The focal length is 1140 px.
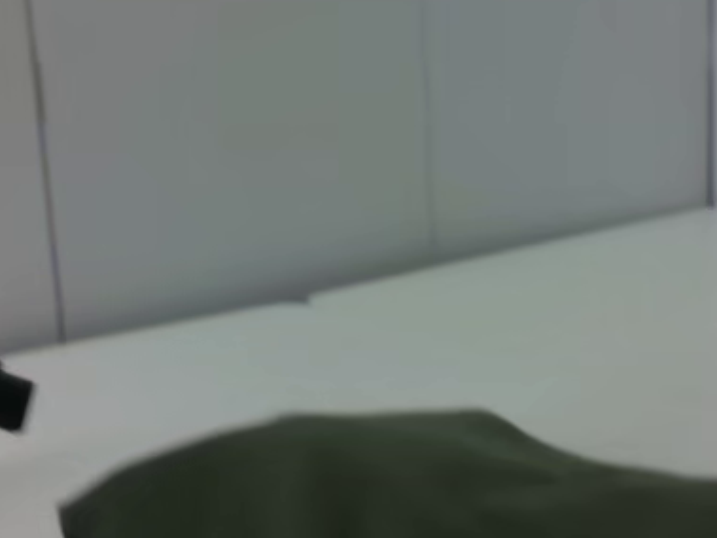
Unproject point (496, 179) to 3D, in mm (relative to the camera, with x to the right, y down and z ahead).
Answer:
(140, -91, 1155)

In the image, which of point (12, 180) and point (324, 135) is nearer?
point (12, 180)

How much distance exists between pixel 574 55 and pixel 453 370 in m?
0.553

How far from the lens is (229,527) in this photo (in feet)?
1.332

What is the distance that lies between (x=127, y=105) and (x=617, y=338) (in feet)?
1.399

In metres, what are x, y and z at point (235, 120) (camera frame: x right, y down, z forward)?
(-0.106, -0.128, 0.979)

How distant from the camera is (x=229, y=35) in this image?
0.965 meters

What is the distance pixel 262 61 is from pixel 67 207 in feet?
0.700

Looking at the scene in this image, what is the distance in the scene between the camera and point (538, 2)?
114.8 centimetres

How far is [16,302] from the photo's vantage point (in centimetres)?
88.7

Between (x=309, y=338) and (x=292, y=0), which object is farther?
(x=292, y=0)

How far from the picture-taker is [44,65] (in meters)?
0.879

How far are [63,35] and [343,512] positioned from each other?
0.597 m

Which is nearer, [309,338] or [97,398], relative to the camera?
[97,398]

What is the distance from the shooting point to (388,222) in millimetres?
1087

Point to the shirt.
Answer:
(490,537)

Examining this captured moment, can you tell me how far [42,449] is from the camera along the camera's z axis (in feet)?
2.095

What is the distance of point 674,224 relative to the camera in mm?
1230
